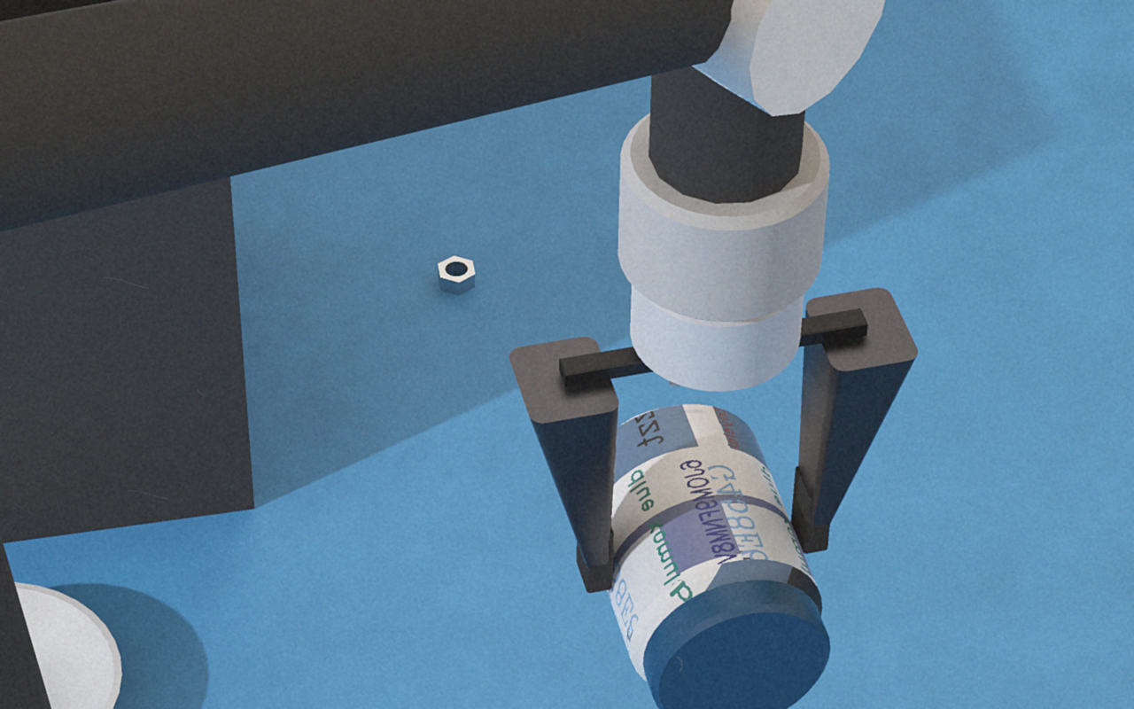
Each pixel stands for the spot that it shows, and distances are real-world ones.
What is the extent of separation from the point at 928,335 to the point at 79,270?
409 mm

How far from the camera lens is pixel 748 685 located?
107.6cm

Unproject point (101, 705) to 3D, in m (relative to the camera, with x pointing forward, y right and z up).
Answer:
(1.251, -0.185, -0.139)

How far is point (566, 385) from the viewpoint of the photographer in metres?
1.022

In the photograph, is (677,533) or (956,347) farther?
(956,347)

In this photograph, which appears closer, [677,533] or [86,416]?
[677,533]

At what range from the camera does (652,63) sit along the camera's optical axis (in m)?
0.879

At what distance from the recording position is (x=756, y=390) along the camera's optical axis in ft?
4.636

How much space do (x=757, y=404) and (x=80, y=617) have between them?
32.1 cm

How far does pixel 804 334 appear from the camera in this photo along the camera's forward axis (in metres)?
1.034

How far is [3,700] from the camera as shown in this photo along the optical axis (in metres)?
0.805

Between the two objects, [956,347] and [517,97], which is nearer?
[517,97]

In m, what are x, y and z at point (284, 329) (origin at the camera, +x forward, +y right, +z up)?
(1.438, -0.129, 0.012)

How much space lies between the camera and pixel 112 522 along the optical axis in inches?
52.81

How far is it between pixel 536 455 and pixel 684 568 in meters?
0.323

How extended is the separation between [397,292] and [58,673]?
0.271m

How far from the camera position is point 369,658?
1293 mm
